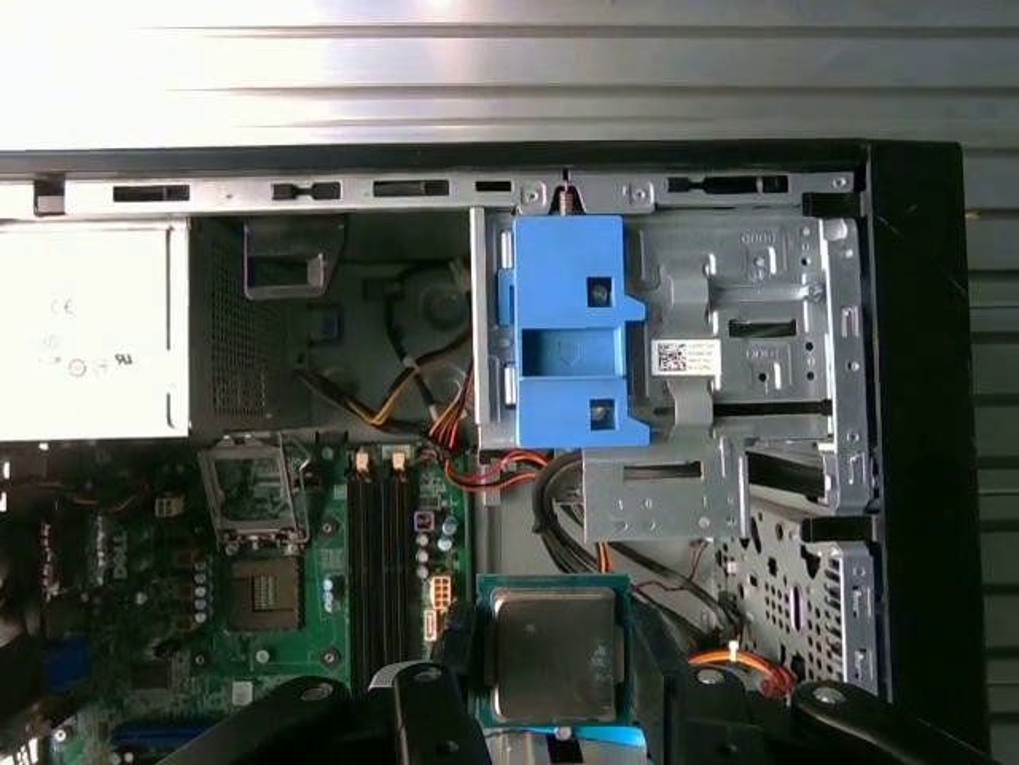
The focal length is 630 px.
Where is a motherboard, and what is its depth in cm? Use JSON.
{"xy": [324, 566], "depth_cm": 36.6}
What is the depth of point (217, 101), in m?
0.393
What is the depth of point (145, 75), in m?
0.393
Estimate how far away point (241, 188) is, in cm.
22.2
